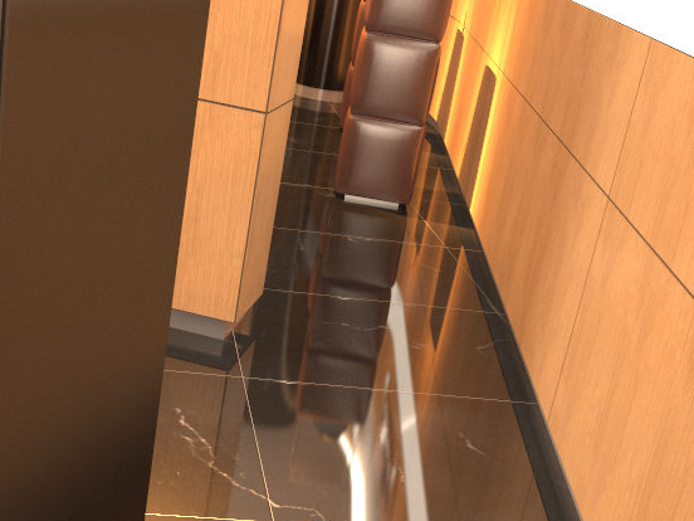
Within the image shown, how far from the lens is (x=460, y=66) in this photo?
8493 mm

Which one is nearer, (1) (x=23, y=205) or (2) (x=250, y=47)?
(1) (x=23, y=205)

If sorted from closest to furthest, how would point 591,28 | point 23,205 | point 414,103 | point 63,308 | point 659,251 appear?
point 23,205
point 63,308
point 659,251
point 591,28
point 414,103

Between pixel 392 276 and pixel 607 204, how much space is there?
201cm

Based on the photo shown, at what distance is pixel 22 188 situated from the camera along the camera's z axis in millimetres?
710

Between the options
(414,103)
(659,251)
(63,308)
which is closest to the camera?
(63,308)

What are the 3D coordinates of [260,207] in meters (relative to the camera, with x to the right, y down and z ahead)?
(-0.33, -0.21, 4.32)

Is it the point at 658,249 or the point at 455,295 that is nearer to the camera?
the point at 658,249

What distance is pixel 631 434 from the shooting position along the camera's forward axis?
9.96 feet

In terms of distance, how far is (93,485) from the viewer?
3.22 ft

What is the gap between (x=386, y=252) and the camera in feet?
19.6

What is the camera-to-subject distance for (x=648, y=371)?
300cm

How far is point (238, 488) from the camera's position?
334cm

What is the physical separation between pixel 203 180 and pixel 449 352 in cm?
131

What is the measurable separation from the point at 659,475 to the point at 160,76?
2175 millimetres

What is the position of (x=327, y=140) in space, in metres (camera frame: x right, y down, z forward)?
(-0.15, -0.90, 8.51)

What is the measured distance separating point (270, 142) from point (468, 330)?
4.53 feet

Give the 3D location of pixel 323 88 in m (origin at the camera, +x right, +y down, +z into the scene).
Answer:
(-0.21, -1.53, 10.08)

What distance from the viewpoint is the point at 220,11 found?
403 cm

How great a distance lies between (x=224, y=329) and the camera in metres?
4.42

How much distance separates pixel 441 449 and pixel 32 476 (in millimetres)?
3105

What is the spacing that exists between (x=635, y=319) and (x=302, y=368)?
151cm

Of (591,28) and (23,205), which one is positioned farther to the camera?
(591,28)
